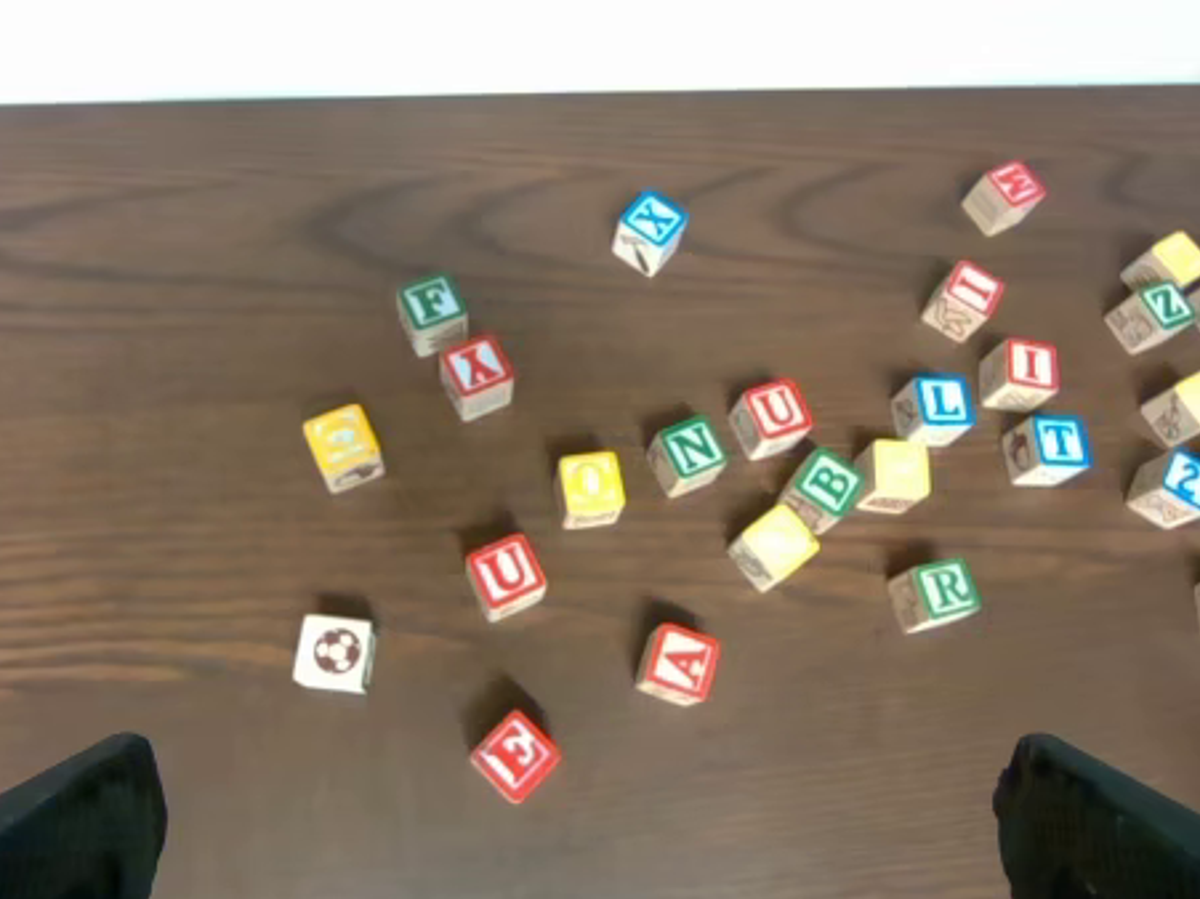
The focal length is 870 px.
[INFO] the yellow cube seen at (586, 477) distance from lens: 43.8cm
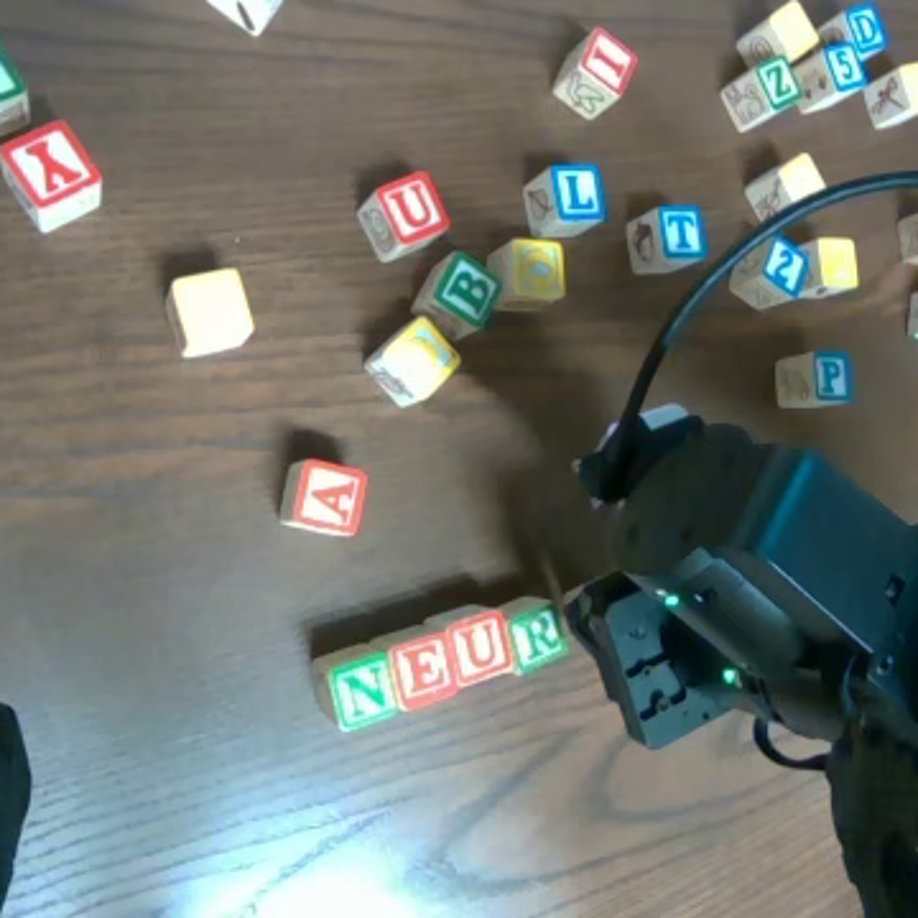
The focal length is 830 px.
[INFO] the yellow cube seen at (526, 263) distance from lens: 42.2cm
